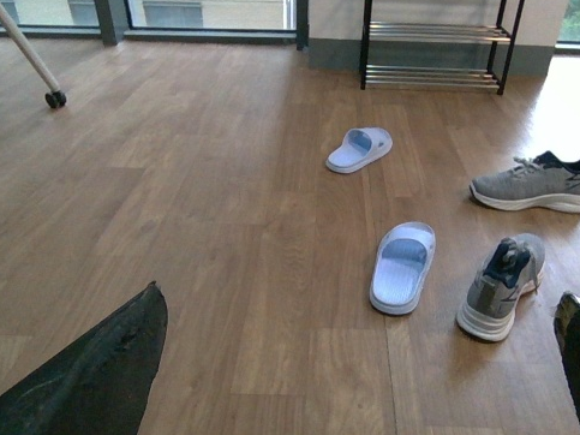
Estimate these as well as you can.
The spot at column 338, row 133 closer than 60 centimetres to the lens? no
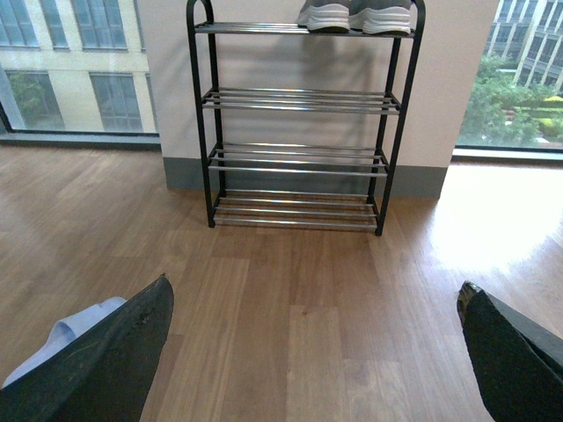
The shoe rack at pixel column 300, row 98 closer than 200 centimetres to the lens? yes
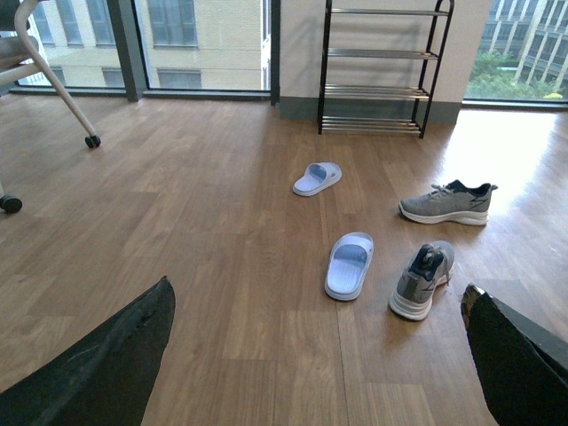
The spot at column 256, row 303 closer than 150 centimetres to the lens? yes
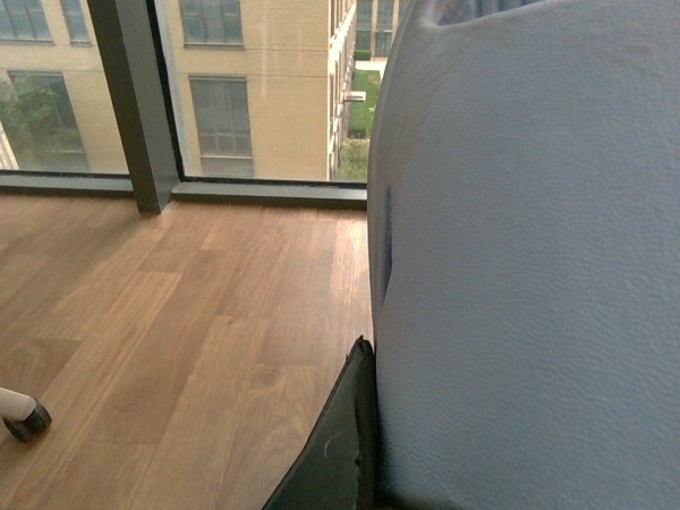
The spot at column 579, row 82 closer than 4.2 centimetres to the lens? no
